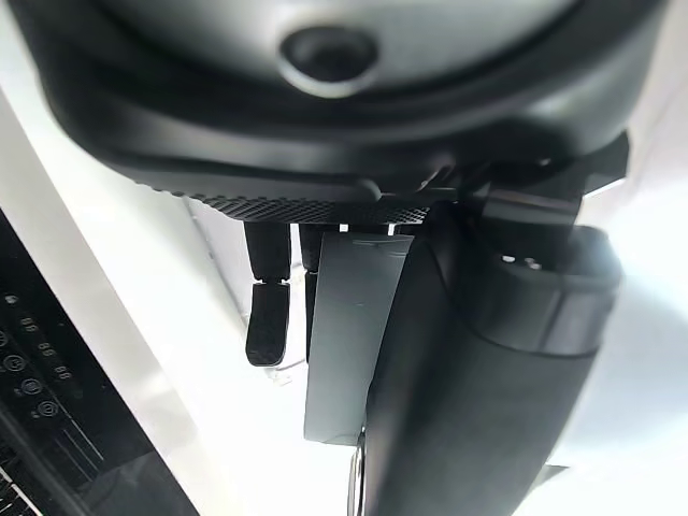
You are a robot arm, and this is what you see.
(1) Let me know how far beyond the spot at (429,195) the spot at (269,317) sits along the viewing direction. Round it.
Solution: 6 cm
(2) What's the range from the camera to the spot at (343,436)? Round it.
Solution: 12 cm
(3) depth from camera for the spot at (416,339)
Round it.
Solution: 7 cm
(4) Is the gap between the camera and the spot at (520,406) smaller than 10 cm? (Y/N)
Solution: Y
